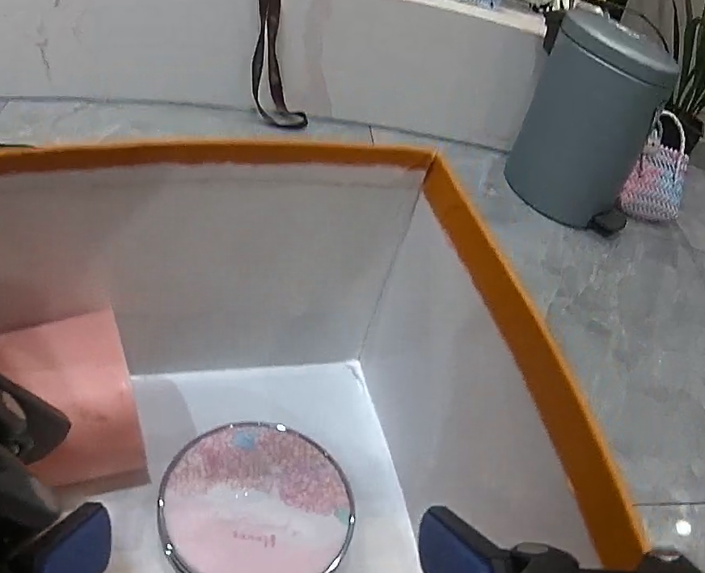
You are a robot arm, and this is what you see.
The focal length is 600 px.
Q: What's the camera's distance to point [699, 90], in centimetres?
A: Roughly 126.3 cm.
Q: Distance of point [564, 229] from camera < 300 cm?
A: Yes.
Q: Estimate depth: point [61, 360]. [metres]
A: Roughly 0.181 m.
